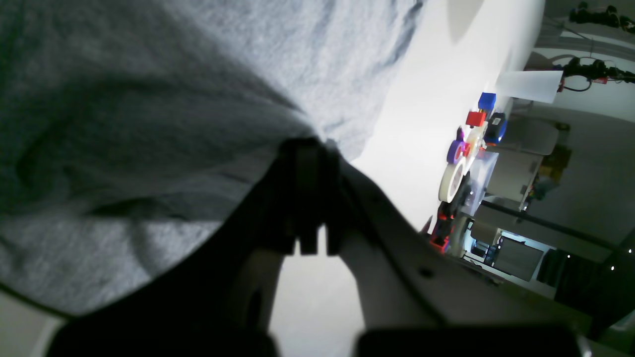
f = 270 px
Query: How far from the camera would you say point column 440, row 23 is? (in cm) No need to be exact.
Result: Estimated at 35 cm.
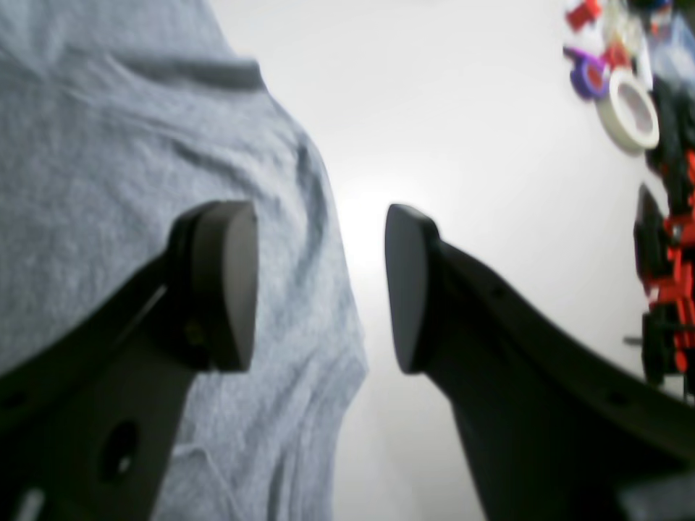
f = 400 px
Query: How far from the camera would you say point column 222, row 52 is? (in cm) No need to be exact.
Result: Estimated at 29 cm.
